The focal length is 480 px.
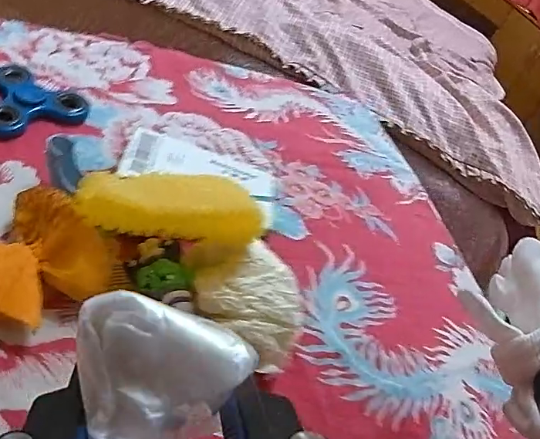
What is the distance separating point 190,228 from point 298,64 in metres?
0.62

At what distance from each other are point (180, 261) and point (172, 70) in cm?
22.1

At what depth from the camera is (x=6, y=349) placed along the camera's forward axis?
0.535ft

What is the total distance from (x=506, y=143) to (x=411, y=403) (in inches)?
25.95

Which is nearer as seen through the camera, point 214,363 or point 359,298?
point 214,363

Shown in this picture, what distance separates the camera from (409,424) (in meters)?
0.23

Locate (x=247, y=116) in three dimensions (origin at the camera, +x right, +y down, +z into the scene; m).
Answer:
(-0.017, -0.082, 0.371)

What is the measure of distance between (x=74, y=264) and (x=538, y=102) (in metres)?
2.84

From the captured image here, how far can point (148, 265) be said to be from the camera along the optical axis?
202 millimetres

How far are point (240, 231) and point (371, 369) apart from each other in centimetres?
11.5

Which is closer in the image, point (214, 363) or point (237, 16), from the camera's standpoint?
point (214, 363)

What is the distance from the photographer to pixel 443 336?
29.9 cm

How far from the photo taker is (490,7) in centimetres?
251.6

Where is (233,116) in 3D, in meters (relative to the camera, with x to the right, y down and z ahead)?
(-0.027, -0.079, 0.362)

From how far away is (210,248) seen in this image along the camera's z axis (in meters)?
0.20

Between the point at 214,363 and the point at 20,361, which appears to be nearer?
the point at 214,363

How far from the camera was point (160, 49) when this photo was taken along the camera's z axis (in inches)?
15.29

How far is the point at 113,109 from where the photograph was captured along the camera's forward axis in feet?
0.99

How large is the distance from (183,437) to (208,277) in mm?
110

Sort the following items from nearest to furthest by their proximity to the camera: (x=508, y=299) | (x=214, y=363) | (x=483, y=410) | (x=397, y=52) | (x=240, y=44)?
(x=214, y=363)
(x=508, y=299)
(x=483, y=410)
(x=240, y=44)
(x=397, y=52)

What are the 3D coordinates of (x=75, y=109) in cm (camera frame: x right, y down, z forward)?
(-11.9, -7.0, 27.1)

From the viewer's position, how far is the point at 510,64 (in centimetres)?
251.1

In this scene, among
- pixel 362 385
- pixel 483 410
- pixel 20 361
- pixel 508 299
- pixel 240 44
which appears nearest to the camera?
pixel 20 361
